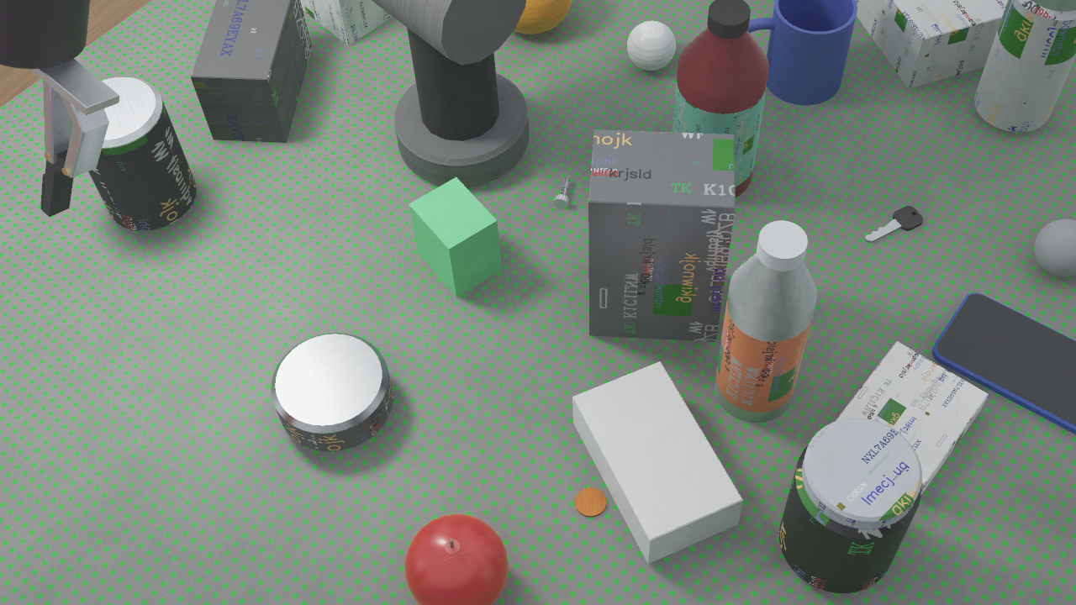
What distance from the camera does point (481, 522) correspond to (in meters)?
0.824

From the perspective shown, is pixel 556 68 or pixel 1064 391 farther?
pixel 556 68

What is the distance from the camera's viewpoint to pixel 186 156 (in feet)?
3.556

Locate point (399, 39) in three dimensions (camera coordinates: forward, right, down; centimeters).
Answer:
(115.7, -12.7, -24.1)

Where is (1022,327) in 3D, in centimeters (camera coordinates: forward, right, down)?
(94.4, 36.2, 1.9)

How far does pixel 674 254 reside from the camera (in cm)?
87.0

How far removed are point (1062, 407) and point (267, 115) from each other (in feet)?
2.181

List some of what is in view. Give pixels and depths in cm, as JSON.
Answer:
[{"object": "mug", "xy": [807, 53], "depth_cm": 104.2}, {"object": "box", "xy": [919, 405], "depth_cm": 89.0}]

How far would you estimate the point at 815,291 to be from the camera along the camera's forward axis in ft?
2.702

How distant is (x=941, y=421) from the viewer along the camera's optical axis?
88.2 centimetres

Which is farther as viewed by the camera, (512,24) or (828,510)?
(512,24)

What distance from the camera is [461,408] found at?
93.1 cm

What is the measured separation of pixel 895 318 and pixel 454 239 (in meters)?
0.341

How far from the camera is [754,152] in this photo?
101.0 centimetres

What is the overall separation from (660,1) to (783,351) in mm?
460

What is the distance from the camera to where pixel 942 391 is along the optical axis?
89.5 cm

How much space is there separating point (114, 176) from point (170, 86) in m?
0.184

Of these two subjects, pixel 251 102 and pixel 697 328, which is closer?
pixel 697 328
